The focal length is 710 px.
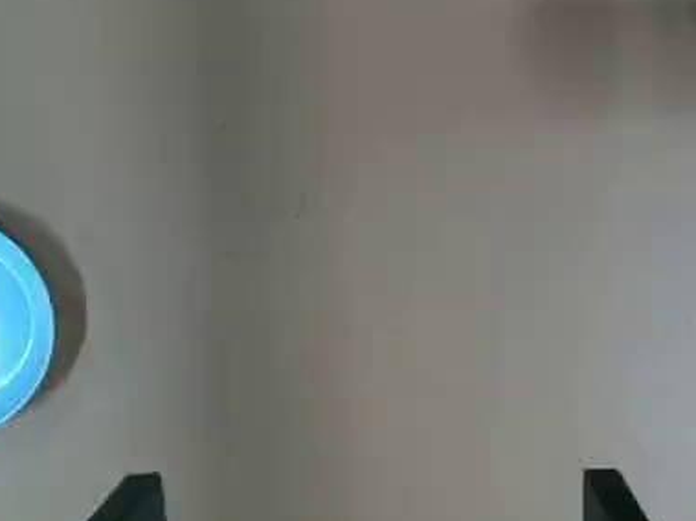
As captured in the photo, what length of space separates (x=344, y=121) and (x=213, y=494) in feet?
1.180

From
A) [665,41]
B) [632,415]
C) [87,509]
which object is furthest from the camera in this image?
[87,509]

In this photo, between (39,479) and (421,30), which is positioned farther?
(39,479)

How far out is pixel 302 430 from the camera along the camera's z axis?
2.172 feet

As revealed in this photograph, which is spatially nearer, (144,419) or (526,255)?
(526,255)

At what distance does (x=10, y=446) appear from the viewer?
68.5 centimetres

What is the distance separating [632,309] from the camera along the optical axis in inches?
24.63

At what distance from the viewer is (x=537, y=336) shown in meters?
0.635

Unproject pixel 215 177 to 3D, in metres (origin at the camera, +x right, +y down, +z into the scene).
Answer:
(-0.116, -0.075, 0.642)

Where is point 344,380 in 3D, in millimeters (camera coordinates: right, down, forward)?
(-2, 108, 654)

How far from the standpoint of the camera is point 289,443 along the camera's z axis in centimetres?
66.4

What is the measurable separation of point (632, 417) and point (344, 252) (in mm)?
304

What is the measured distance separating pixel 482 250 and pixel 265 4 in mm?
289

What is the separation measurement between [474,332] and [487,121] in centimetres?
19.0

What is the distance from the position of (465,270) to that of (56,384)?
38.4 cm

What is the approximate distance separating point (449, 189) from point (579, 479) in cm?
29.4

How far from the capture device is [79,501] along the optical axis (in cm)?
68.5

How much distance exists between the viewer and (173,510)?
0.679 meters

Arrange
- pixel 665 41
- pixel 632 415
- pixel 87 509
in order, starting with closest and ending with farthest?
pixel 665 41, pixel 632 415, pixel 87 509

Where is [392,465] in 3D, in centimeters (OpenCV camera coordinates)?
(4.2, 18.7, 65.9)

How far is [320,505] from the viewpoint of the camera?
668mm

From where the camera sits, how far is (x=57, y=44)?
64.0cm

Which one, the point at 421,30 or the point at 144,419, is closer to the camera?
the point at 421,30
